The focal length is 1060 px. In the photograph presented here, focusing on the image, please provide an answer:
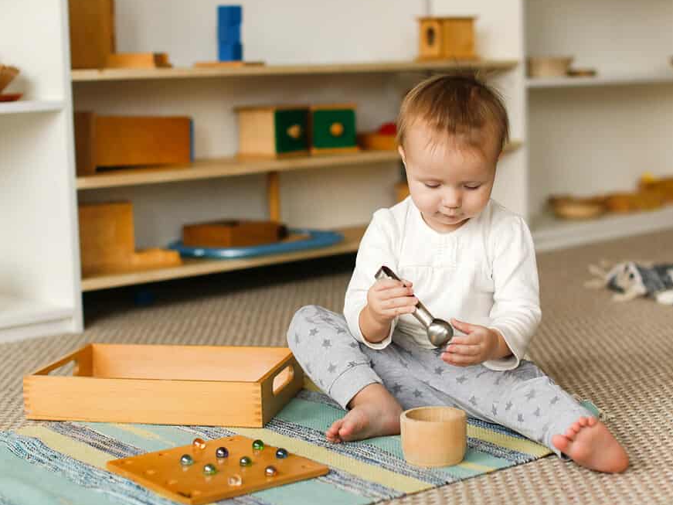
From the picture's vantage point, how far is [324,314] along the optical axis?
58.0 inches

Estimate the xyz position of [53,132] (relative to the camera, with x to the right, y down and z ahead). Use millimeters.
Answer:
(-537, -228, 2011)

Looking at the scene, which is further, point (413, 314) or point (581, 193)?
point (581, 193)

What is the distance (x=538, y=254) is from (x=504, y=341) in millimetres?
1570

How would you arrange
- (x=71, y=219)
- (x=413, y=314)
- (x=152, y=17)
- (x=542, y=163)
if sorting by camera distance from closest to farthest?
1. (x=413, y=314)
2. (x=71, y=219)
3. (x=152, y=17)
4. (x=542, y=163)

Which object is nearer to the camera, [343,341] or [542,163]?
[343,341]

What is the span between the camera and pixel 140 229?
2.48 m

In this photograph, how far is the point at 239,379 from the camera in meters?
1.58

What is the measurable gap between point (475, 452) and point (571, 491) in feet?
0.49

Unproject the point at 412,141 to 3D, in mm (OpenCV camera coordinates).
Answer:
(93, -135, 1294)

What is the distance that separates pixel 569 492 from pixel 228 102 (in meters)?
1.67

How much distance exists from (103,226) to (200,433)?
37.3 inches

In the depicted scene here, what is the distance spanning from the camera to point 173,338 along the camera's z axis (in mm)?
1951

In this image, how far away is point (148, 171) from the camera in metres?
2.19

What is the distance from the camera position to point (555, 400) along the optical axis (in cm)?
126

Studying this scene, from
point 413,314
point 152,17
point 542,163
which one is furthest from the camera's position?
point 542,163

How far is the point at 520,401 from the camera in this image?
1.29m

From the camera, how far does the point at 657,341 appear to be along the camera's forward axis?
6.01 feet

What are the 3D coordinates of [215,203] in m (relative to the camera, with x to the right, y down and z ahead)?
(-0.30, -0.12, 2.61)

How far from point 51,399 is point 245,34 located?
4.60 ft

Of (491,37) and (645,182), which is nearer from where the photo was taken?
(491,37)

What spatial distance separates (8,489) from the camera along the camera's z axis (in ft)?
3.79

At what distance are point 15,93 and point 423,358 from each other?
3.35 ft
